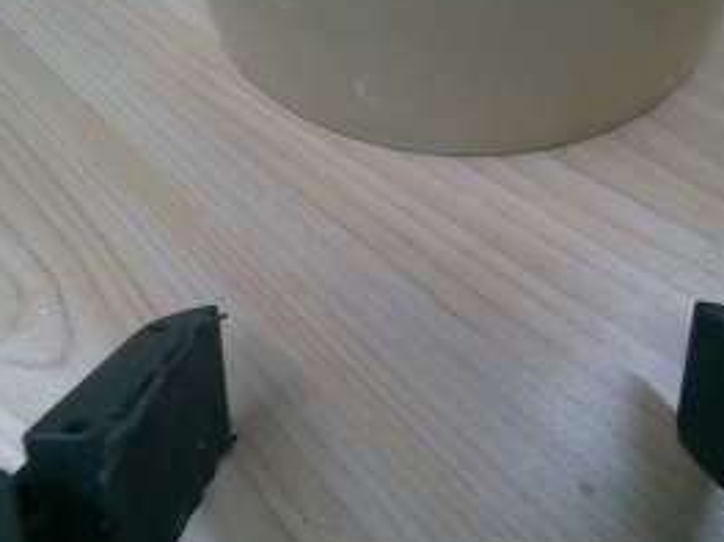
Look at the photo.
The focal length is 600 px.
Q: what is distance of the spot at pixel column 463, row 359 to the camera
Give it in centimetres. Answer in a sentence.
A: Seen from the camera, the spot at pixel column 463, row 359 lies at a depth of 10.7 cm.
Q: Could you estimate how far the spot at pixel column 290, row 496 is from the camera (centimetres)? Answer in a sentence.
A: From the lens, the spot at pixel column 290, row 496 is about 9.6 cm away.
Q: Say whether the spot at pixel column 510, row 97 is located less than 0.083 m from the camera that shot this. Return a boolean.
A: False
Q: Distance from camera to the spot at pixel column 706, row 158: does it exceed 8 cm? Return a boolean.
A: True
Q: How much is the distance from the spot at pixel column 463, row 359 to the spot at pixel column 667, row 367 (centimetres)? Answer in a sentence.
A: In the real scene, the spot at pixel column 463, row 359 and the spot at pixel column 667, row 367 are separated by 3.7 cm, point to point.
